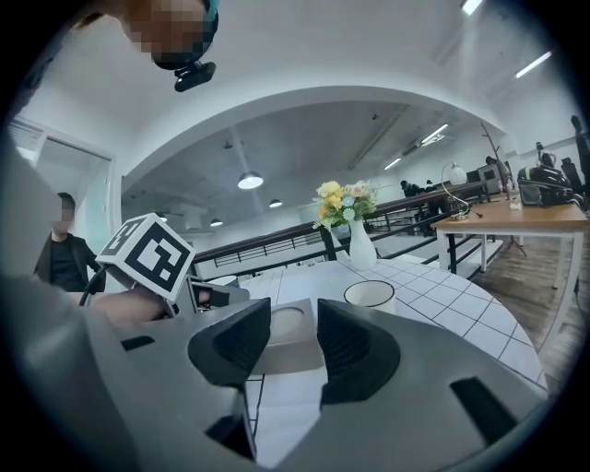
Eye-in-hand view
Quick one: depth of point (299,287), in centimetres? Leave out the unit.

50.0

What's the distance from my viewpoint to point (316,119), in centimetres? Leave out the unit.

266.6

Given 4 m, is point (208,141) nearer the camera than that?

yes

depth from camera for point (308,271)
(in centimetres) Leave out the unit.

66.5

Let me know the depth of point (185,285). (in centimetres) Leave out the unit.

12.1

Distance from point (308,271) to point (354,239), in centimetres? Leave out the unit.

28.0

